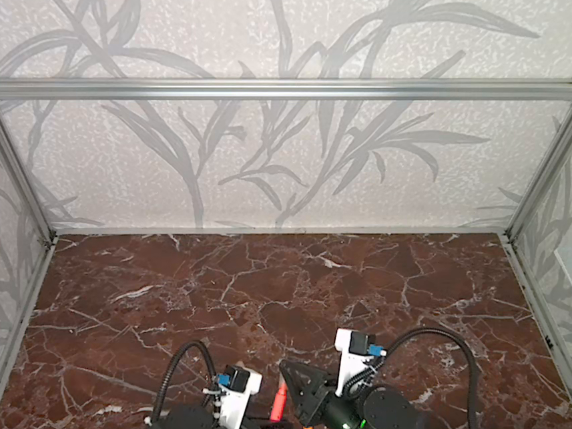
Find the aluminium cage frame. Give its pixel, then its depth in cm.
(43, 223), 122.6 cm
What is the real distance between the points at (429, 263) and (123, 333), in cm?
72.8
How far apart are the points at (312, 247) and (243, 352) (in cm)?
34.2
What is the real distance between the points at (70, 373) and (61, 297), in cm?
20.2
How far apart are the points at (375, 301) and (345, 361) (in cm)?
45.8
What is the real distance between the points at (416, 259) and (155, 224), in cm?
65.9
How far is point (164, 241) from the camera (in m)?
1.229
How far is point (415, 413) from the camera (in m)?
0.572
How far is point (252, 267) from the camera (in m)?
1.172
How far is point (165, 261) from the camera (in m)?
1.185
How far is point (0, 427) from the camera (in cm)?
91.8
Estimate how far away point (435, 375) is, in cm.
98.5
